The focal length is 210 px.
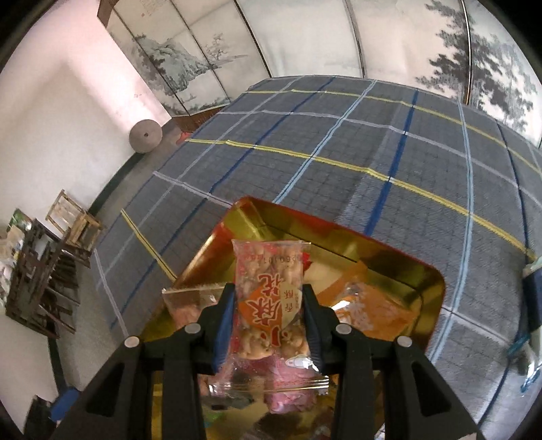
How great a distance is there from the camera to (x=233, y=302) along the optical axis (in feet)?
0.34

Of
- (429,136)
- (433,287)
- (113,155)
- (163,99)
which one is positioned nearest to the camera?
(433,287)

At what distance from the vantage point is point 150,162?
2133 mm

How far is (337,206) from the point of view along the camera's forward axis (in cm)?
20.1

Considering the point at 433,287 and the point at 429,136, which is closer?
the point at 433,287

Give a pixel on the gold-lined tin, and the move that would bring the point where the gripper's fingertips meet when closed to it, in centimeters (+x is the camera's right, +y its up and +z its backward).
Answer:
[430,288], offset (10.7, 0.1, 2.7)

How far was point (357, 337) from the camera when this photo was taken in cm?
6.9

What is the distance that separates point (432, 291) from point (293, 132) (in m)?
0.29

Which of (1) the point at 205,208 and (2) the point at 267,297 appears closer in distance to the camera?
(2) the point at 267,297

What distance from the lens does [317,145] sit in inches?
10.27

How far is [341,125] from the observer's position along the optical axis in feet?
0.89

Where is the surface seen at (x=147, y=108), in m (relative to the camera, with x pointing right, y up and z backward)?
(-1.634, 1.722, -2.113)

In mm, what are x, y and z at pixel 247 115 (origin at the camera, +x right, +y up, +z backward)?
(-40, 251, -386)

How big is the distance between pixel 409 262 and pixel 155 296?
0.844 feet

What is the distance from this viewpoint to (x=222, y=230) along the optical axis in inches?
6.85

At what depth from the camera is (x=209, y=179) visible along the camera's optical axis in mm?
300

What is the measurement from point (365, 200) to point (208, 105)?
5.493 ft

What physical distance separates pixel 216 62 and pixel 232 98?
1.037 ft
